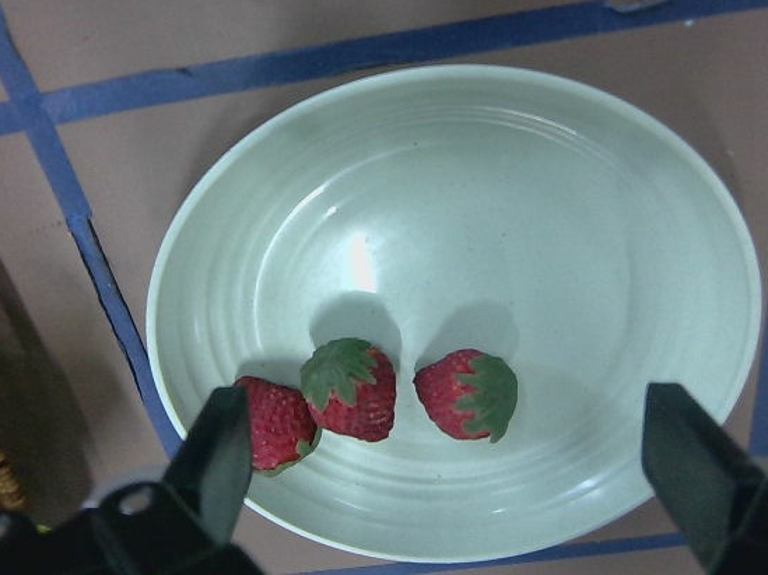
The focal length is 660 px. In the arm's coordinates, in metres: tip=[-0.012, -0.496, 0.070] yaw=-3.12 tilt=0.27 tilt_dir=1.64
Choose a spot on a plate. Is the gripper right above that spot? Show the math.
Plate: at (425, 211)
Spot straight below the gripper: (434, 261)
Offset right in the image ≈ -0.004 m
Offset up in the image ≈ 0.019 m
Image right, in the arm's axes = (cos(yaw), sin(yaw)) = (cos(-3.12), sin(-3.12)) = (-1.000, -0.022)
Image up, in the arm's axes = (-sin(yaw), cos(yaw)) = (0.022, -1.000)
Move = offset right × image right + offset up × image up = -0.004 × (-1.000, -0.022) + 0.019 × (0.022, -1.000) = (0.004, -0.019) m
New position = tip + move = (-0.012, -0.496) + (0.004, -0.019) = (-0.008, -0.515) m
Distance to move = √(0.004² + (-0.019)²) = 0.019 m
Lined up (within 0.02 m)? 0.019 < 0.02, so yes
